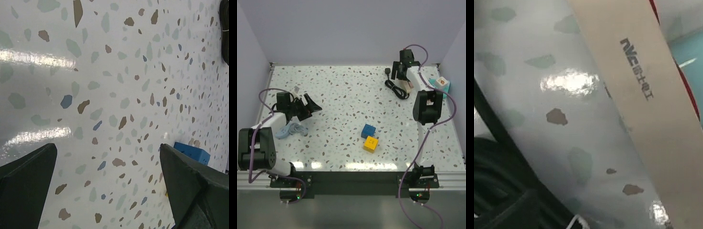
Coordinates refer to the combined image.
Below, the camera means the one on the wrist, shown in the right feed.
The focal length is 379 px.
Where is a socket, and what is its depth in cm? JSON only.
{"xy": [649, 110], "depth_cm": 14.9}
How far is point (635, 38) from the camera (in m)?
0.142
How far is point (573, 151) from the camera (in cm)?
20.0
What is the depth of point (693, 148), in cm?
15.5
